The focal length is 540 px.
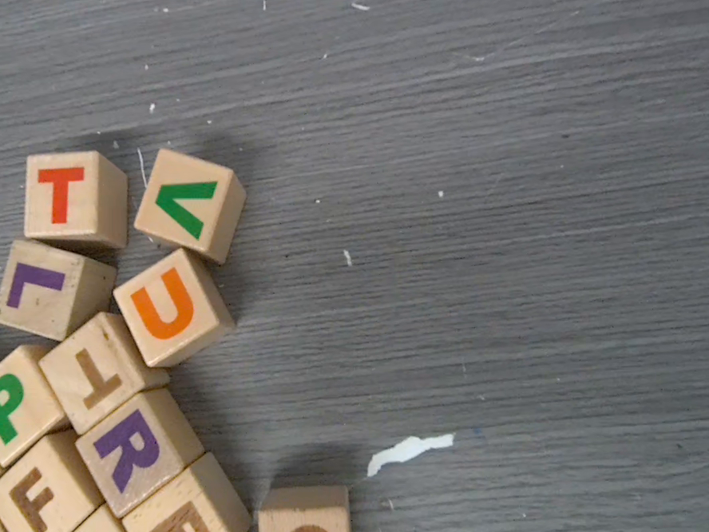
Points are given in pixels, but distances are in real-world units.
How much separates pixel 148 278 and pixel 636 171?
18.0 cm

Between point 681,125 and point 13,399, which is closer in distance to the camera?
point 13,399

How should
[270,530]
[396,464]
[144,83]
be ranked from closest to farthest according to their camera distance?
[270,530]
[396,464]
[144,83]

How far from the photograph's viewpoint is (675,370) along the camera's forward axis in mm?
202

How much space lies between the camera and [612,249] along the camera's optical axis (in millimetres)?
207

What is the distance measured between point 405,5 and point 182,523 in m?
0.199

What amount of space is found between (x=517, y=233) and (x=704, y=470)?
0.096 metres

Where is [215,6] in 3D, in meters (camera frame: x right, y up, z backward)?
(-0.060, 0.102, -0.223)

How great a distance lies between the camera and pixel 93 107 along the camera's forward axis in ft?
0.720

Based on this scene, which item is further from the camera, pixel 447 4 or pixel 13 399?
pixel 447 4

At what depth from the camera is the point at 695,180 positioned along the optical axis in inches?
8.27

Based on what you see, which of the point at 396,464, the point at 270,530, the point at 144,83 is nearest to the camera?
the point at 270,530

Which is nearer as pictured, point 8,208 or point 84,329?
point 84,329

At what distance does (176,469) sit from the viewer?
0.171 metres

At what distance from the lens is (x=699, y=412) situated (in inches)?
7.87

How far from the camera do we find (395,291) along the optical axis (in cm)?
20.7

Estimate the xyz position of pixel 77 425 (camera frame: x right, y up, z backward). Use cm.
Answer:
(-9.7, -5.2, -17.4)

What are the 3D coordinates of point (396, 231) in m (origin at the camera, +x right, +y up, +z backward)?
(0.014, 0.012, -0.210)

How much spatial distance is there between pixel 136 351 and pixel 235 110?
0.323 ft

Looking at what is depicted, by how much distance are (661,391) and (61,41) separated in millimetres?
270

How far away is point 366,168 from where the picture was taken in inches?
8.38

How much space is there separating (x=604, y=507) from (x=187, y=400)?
154 millimetres

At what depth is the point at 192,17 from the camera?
0.732 ft
